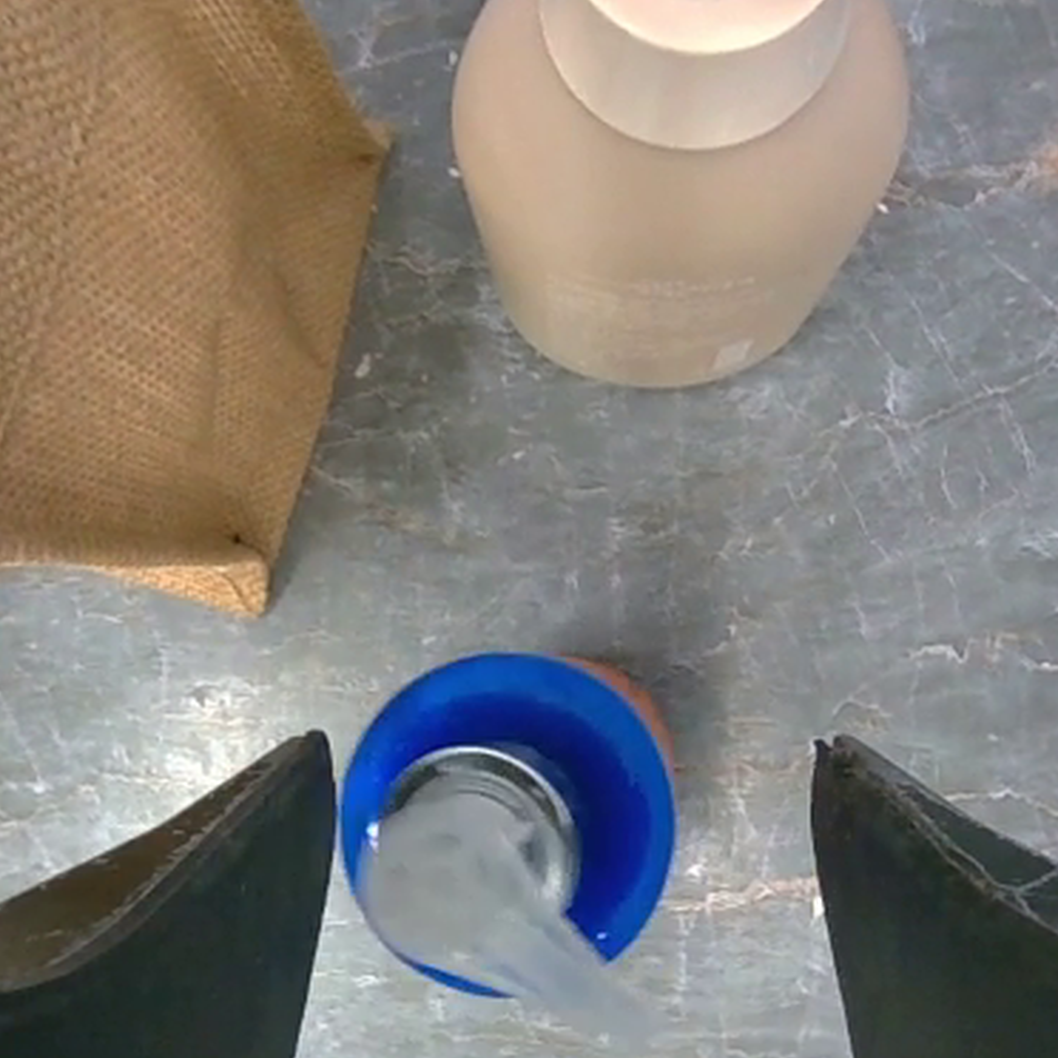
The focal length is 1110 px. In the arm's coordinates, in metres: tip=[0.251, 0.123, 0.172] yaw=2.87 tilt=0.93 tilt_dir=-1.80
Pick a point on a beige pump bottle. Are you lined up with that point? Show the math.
Beige pump bottle: at (681, 132)
Going straight down, the gripper lands at: (574, 767)
Gap right in the image ≈ 0.016 m
Gap up in the image ≈ 0.097 m
Image right, in the arm's axes = (cos(yaw), sin(yaw)) = (cos(2.87), sin(2.87)) = (-0.963, 0.268)
Image up, in the arm's axes = (-sin(yaw), cos(yaw)) = (-0.268, -0.963)
Move = gap right × image right + gap up × image up = 0.016 × (-0.963, 0.268) + 0.097 × (-0.268, -0.963) = (-0.041, -0.089) m
New position = tip + move = (0.251, 0.123) + (-0.041, -0.089) = (0.210, 0.034) m
Distance to move = √((-0.041)² + (-0.089)²) = 0.098 m
Lined up (within 0.02 m)? 0.098 ≥ 0.02, so no
